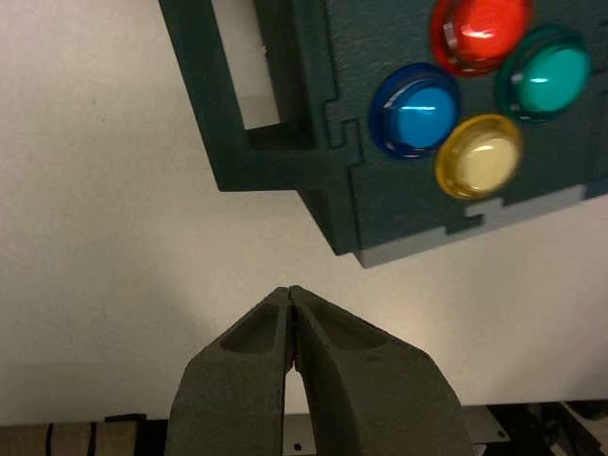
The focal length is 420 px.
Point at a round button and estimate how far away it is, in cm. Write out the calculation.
Pixel: (479, 156)
Opposite edges: (444, 192), (513, 122)
Size in pixels = √((513 - 444)² + (192 - 122)²) = 98 px
Real size ≈ 3.4 cm
Distance = focal length × real size / size in pixels = 420 × 3.4 / 98 = 14.6 cm
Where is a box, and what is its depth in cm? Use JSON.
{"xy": [355, 190], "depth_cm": 15.4}
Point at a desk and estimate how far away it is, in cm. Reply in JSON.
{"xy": [31, 239], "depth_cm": 23.3}
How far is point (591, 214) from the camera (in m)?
0.290
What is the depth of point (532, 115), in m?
0.148
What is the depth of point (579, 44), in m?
0.139
